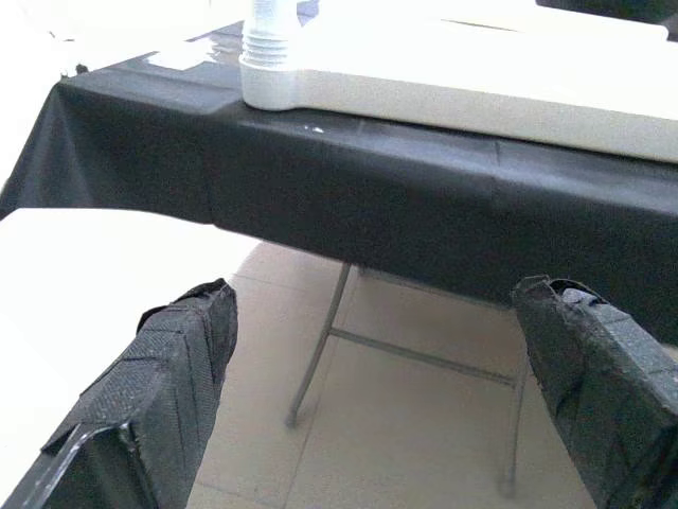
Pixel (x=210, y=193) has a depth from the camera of 411 mm.
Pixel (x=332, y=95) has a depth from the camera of 398 mm.
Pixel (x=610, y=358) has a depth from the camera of 68 mm.
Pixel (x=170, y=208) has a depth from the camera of 432 mm.
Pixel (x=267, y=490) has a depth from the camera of 836 mm.
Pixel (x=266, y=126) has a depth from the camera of 366 mm.
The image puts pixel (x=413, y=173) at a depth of 349 mm.
